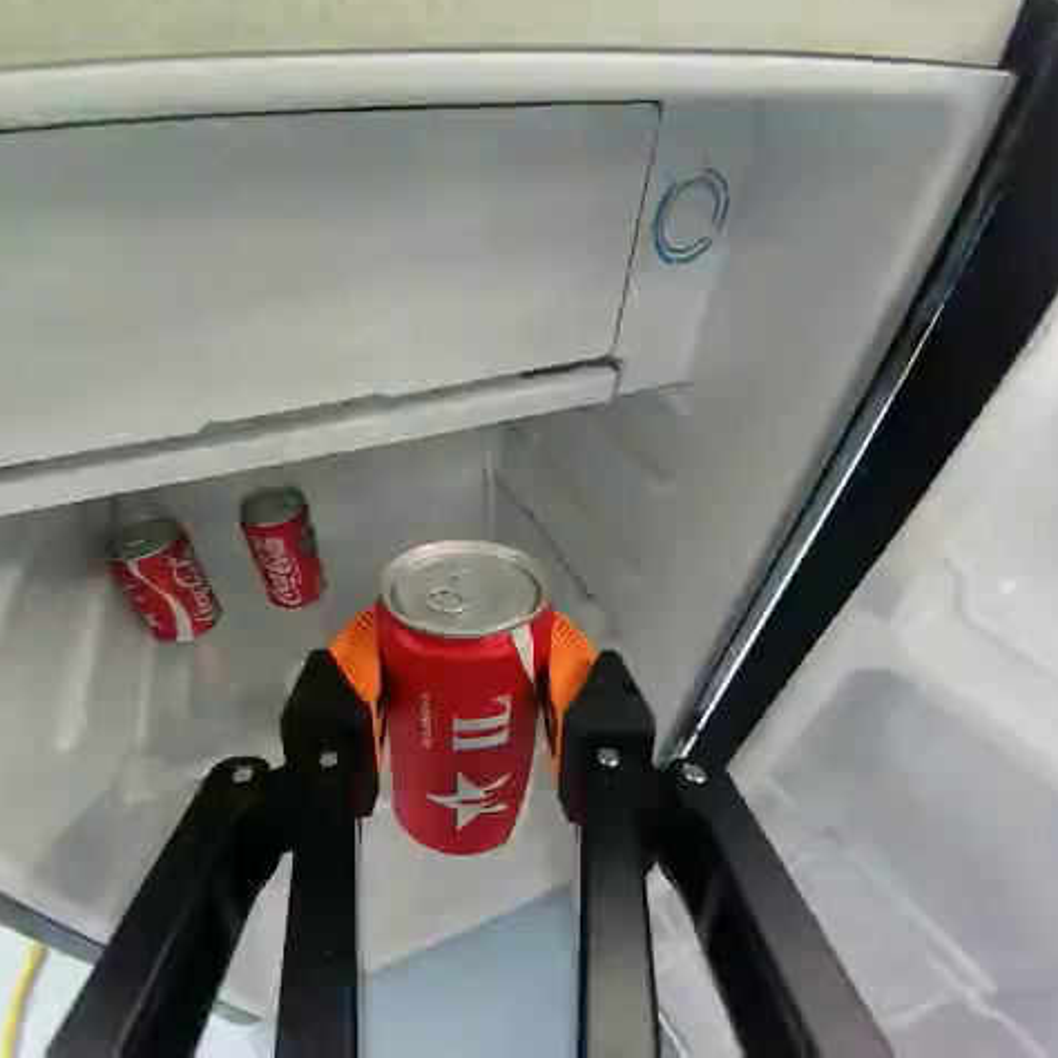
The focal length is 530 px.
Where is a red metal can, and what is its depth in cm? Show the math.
Position in the image: (277, 527)
Edge pixels: (268, 490), (296, 605)
Size in pixels = sqrt((296 - 268)**2 + (605 - 490)**2) = 118 px
Real size ~ 10.5 cm
Depth = focal length * real size / size in pixels = 530 * 10.5 / 118 = 47.2 cm
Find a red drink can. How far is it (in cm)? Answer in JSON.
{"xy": [467, 617], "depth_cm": 16.0}
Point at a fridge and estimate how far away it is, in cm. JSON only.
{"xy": [719, 309], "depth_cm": 27.1}
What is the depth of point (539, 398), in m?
0.284
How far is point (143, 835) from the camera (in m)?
0.368
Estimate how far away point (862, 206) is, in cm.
19.5
